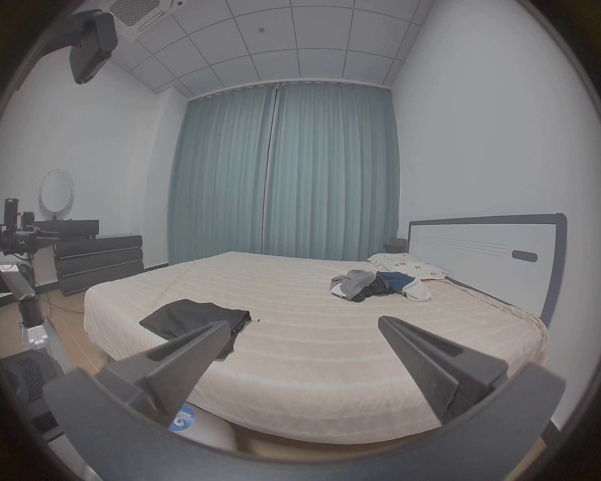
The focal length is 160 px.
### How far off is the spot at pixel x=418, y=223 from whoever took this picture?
138.8 cm

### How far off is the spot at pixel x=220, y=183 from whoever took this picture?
200.1 cm

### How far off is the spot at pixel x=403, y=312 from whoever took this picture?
56.1 cm

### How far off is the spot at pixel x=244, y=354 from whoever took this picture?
33.9 cm

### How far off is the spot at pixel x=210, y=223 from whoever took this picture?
204.7 cm

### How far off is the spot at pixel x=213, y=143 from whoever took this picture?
197.8 cm

